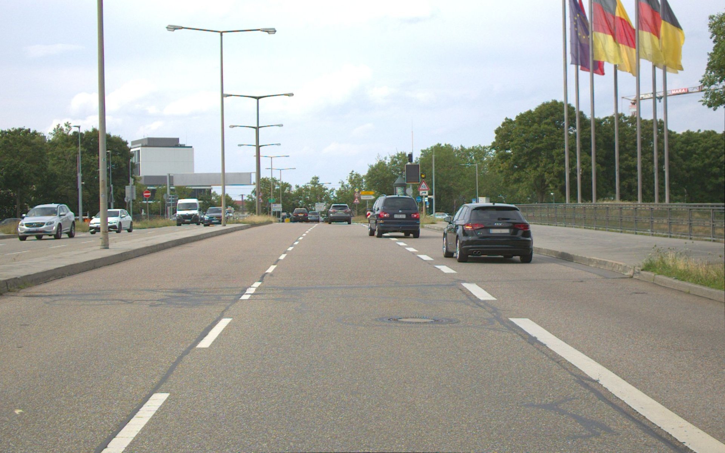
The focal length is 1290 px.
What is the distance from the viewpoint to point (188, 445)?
7941 millimetres

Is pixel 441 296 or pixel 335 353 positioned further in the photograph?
pixel 441 296

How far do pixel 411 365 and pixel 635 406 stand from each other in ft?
8.48

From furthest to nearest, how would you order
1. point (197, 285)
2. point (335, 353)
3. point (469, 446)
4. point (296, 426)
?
point (197, 285)
point (335, 353)
point (296, 426)
point (469, 446)

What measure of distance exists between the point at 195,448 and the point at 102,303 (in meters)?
10.2

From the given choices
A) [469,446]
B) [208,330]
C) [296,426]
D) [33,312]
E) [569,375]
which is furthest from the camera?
[33,312]

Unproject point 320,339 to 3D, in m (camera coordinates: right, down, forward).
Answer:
(-0.42, 1.24, 13.69)

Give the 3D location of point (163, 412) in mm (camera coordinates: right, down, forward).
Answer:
(-1389, 1334, 9132)

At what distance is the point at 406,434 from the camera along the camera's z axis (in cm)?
836

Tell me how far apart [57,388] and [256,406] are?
5.87 ft

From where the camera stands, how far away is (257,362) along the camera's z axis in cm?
1177

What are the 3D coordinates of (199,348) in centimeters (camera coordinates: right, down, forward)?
(-159, 125, 1282)

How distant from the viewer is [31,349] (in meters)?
12.6

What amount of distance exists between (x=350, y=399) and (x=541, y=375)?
207 cm

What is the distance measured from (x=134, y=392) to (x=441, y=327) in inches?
225

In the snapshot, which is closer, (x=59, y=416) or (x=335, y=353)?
(x=59, y=416)

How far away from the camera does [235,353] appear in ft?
40.6

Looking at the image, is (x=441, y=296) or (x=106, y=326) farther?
(x=441, y=296)

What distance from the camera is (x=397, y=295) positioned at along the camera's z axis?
19452 millimetres

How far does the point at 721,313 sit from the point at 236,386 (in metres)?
9.29

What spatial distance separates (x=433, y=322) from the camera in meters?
15.6

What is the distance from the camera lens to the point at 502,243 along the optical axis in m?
29.1

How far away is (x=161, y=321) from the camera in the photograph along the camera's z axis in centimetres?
1536
